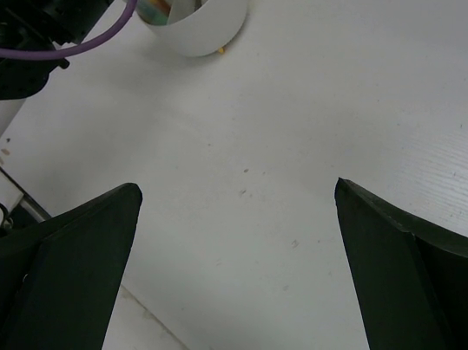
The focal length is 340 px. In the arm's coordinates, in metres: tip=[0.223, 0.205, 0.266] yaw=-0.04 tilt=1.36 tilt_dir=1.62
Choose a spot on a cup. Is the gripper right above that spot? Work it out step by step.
Cup: at (204, 16)
Spot straight below the gripper: (339, 261)
Offset right in the image ~ -0.117 m
Offset up in the image ~ 0.298 m
Image right, in the arm's axes = (cos(yaw), sin(yaw)) = (cos(-0.04), sin(-0.04)) = (0.999, -0.040)
Image up, in the arm's axes = (-sin(yaw), cos(yaw)) = (0.040, 0.999)
Move = offset right * image right + offset up * image up = -0.117 * (0.999, -0.040) + 0.298 * (0.040, 0.999) = (-0.105, 0.302) m
Goal = tip + move = (0.223, 0.205) + (-0.105, 0.302) = (0.118, 0.507) m
Length of the move = sqrt((-0.105)**2 + 0.302**2) = 0.320 m
Lined up (within 0.02 m)? 0.320 >= 0.02, so no
